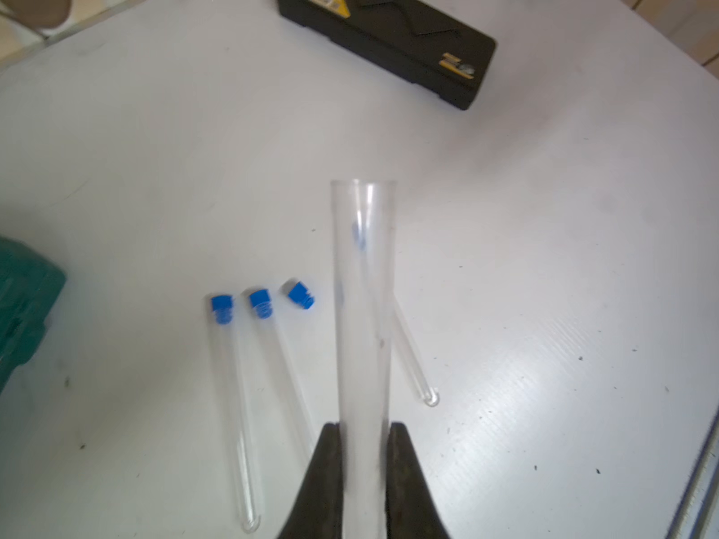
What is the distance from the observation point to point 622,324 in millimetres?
295

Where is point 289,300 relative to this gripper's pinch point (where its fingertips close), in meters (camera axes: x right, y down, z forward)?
(-0.062, -0.025, 0.166)

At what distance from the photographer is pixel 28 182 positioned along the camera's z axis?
263mm

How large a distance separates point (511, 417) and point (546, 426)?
0.03 m

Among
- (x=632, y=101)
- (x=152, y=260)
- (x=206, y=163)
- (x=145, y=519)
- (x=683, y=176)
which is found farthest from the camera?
(x=632, y=101)

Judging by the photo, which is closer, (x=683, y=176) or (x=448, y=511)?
(x=448, y=511)

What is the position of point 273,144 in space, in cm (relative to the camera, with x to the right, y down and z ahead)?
(-8.5, -11.7, 30.2)

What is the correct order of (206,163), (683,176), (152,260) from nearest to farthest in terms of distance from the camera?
(152,260), (206,163), (683,176)

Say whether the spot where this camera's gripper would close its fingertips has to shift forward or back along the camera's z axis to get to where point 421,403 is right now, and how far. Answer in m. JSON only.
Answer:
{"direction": "forward", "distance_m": 0.156}

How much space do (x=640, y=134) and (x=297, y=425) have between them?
1.650ft

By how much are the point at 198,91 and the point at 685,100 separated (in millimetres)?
613

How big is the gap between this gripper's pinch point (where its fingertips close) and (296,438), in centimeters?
16.4

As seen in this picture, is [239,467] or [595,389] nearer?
[239,467]

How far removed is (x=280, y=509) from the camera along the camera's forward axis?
0.22 meters

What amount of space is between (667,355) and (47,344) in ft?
1.79

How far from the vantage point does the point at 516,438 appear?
0.25 metres

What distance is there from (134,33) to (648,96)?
625 millimetres

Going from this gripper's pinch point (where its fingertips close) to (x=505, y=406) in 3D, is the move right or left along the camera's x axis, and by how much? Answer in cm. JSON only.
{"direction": "right", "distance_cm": 12.5}

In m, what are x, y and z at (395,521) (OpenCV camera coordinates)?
(0.007, 0.048, 0.061)

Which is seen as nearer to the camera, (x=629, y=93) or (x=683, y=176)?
(x=683, y=176)

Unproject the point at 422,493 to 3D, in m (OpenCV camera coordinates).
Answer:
(0.014, 0.047, 0.067)

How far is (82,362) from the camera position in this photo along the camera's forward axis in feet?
0.76

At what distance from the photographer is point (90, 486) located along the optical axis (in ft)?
0.69

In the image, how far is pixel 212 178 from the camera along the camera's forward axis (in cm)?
28.5

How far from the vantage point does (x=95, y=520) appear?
0.679 feet

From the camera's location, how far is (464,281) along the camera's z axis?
286 millimetres

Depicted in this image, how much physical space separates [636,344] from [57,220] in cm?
53.9
